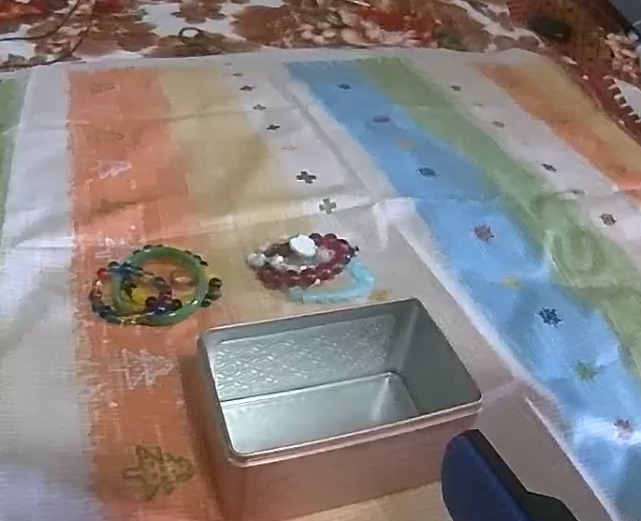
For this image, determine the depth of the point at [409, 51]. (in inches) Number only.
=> 37.1
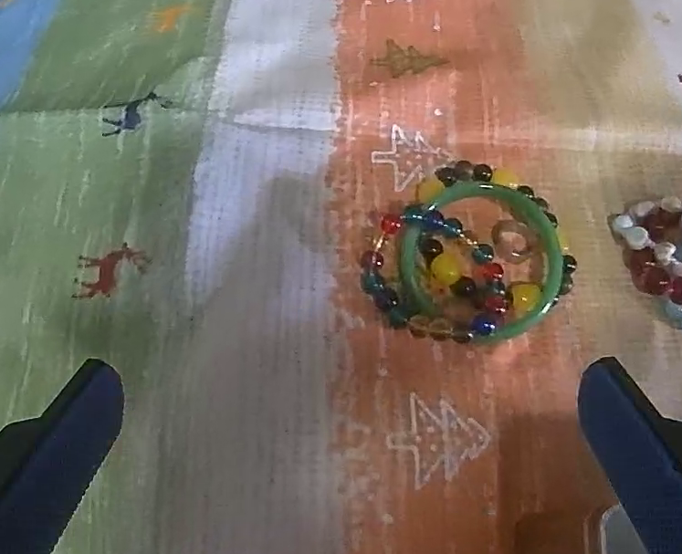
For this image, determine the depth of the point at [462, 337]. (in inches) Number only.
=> 9.1
